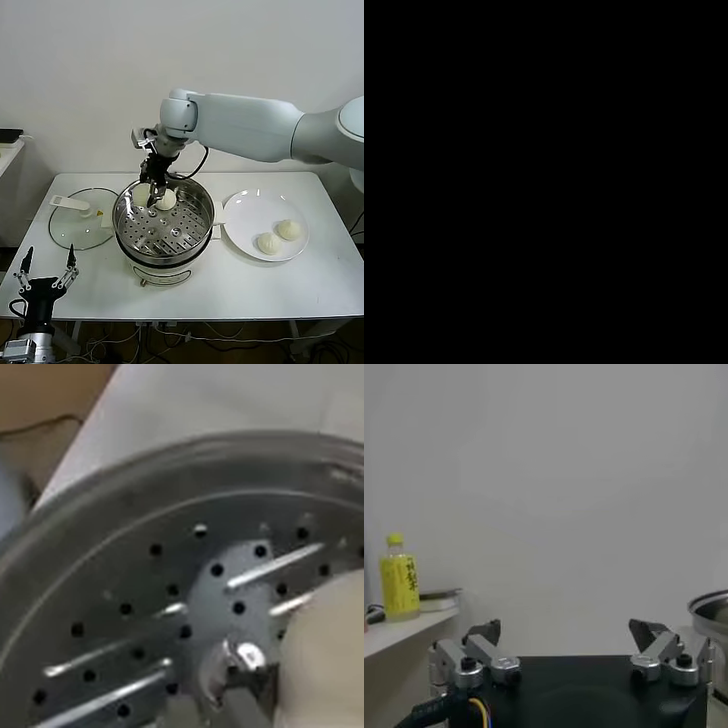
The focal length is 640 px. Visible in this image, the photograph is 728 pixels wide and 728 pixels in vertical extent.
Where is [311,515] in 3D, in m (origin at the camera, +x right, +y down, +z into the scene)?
(0.067, -0.016, 0.333)

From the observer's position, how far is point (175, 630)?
330 mm

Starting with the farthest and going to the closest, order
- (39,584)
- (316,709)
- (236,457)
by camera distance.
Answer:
(39,584), (236,457), (316,709)

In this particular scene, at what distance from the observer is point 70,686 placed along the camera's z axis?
33.0 centimetres

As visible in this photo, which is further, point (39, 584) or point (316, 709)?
point (39, 584)

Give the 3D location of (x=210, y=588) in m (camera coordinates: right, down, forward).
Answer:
(0.015, 0.021, 0.333)

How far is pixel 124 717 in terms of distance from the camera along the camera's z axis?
0.325 metres

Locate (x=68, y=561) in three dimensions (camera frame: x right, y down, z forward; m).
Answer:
(-0.052, 0.007, 0.331)

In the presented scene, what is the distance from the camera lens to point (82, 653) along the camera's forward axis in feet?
1.093

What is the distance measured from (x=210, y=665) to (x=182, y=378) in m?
0.291

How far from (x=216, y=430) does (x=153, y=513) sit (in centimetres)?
20.6

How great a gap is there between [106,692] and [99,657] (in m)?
0.017

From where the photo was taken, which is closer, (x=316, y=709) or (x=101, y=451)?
(x=316, y=709)

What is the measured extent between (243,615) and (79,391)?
3.727 feet

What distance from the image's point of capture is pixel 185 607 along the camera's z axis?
1.090ft

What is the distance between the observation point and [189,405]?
53.1 cm

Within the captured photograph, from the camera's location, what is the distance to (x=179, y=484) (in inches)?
12.09

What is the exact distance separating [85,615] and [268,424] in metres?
0.253

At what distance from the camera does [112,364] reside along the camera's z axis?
1.395 m

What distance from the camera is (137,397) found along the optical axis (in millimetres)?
538

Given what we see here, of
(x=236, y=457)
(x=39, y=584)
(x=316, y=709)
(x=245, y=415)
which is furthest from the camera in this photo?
(x=245, y=415)

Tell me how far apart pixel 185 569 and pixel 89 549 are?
4.7 centimetres
